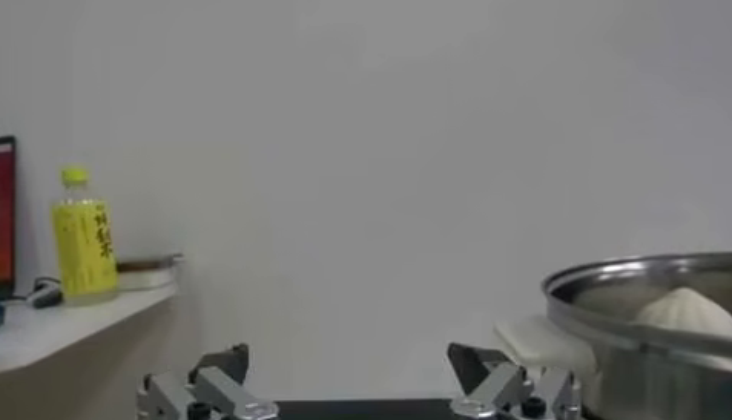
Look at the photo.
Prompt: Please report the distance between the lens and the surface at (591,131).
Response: Looks like 0.690 metres.

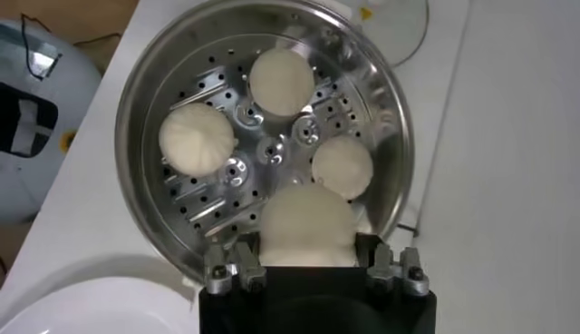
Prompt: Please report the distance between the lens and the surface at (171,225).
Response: Looks like 0.317 metres.

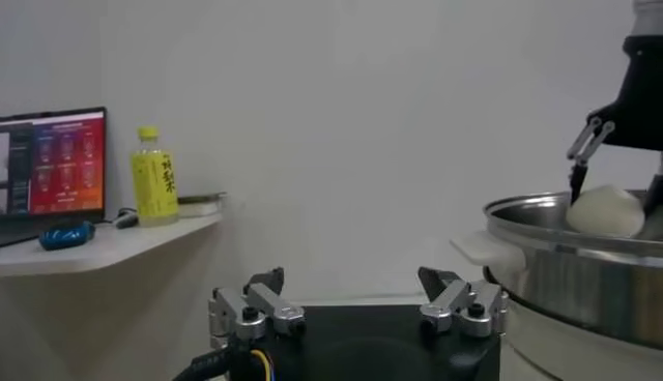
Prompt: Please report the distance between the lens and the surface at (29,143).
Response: Looks like 0.707 metres.

